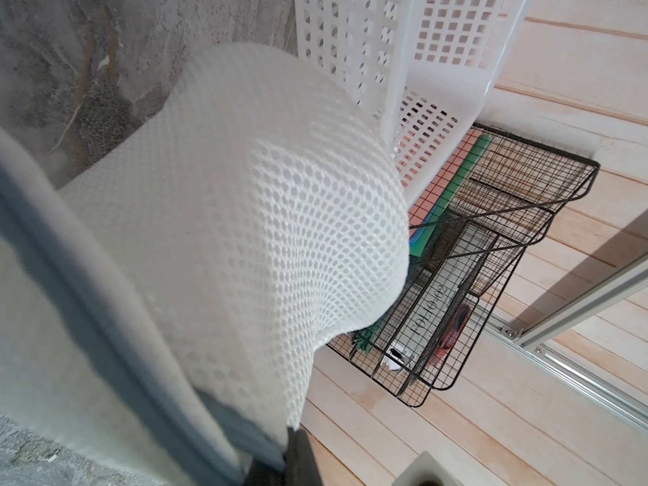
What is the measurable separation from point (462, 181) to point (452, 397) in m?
0.51

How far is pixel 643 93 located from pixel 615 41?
63mm

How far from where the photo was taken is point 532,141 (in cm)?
47.0

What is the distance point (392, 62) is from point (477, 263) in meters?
0.50

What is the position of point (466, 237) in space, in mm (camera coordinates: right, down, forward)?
(250, -7, 612)

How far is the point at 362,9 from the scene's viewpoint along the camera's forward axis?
0.17 m

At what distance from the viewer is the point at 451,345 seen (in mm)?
541

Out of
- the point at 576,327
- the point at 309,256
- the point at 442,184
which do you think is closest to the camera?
the point at 309,256

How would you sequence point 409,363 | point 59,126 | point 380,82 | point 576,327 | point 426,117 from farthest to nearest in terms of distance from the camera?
1. point 576,327
2. point 409,363
3. point 426,117
4. point 380,82
5. point 59,126

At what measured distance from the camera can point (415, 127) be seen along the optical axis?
37.3 cm

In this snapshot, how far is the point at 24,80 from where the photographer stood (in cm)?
11.9

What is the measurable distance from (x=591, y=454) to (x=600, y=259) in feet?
1.34

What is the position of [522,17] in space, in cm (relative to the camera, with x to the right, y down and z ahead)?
(18.6, -20.1, 34.5)

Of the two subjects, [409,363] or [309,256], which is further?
[409,363]

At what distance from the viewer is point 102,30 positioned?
13.6 cm

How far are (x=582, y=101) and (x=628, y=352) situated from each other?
48.7cm

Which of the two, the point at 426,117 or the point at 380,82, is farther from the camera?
the point at 426,117

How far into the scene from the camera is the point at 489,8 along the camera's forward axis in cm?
33.8

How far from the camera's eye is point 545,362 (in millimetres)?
750

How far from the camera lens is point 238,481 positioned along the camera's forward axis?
67mm

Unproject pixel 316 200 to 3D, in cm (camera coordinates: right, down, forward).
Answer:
(-0.4, -1.3, 10.6)

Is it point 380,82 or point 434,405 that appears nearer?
point 380,82

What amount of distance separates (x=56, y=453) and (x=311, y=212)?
0.941 ft
